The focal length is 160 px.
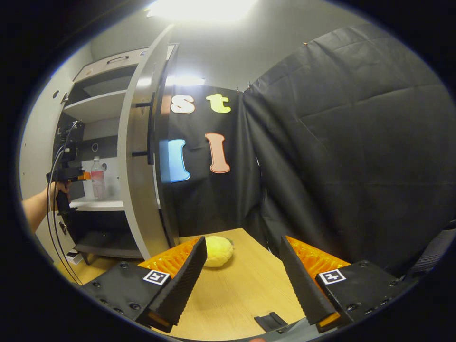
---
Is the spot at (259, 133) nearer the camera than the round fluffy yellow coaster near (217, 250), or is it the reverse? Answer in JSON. {"result": "round fluffy yellow coaster near (217, 250)"}
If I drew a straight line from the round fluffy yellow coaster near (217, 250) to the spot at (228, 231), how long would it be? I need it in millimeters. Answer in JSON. {"result_mm": 419}
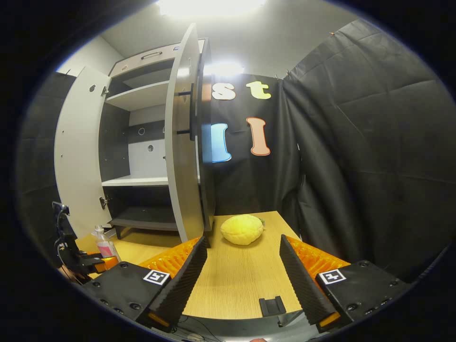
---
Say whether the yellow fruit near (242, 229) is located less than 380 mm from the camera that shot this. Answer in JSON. {"result": false}
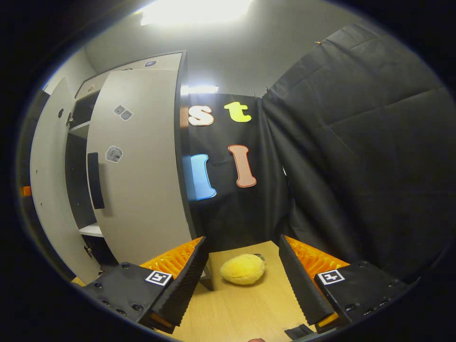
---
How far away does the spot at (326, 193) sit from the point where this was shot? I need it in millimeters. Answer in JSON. {"result_mm": 692}
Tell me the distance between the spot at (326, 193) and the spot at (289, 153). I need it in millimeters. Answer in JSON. {"result_mm": 427}
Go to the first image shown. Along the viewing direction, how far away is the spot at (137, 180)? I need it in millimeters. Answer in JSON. {"result_mm": 244}
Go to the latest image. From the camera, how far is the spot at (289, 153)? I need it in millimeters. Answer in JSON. {"result_mm": 988}
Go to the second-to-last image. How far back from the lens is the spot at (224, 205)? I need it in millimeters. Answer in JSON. {"result_mm": 982}
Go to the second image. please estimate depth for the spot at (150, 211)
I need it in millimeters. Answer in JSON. {"result_mm": 696}
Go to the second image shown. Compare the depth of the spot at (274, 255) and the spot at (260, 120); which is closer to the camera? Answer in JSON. {"result": "spot at (274, 255)"}
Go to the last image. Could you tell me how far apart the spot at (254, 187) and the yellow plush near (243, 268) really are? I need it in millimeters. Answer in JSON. {"result_mm": 598}
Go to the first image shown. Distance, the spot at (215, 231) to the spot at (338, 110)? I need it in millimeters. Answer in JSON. {"result_mm": 1070}
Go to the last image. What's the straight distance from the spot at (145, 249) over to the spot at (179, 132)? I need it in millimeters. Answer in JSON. {"result_mm": 411}
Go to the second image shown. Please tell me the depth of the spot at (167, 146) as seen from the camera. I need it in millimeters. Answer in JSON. {"result_mm": 268}
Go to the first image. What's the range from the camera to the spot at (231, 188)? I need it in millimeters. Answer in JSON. {"result_mm": 1030}
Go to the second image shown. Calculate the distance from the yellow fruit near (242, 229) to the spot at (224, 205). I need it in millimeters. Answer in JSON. {"result_mm": 393}
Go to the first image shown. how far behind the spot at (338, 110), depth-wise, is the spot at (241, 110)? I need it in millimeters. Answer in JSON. {"result_mm": 782}
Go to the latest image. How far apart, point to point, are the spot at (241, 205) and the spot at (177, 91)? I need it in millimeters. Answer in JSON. {"result_mm": 759}
